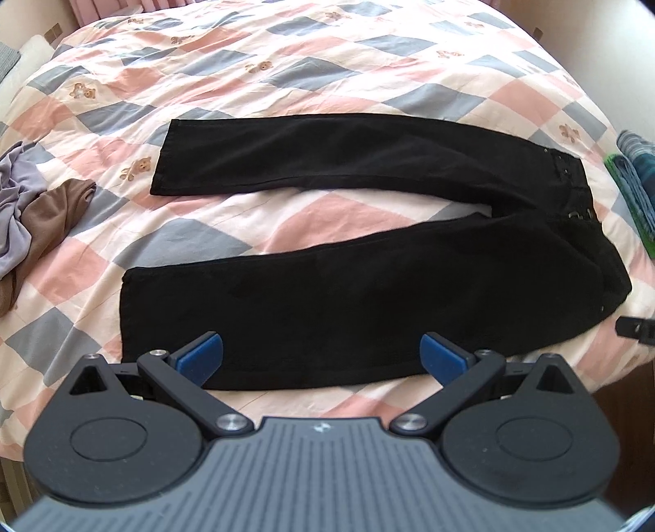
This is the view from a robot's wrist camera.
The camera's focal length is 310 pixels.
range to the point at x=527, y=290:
363 mm.
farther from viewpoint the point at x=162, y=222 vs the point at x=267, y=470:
The point at x=162, y=222.
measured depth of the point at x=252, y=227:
429 mm.
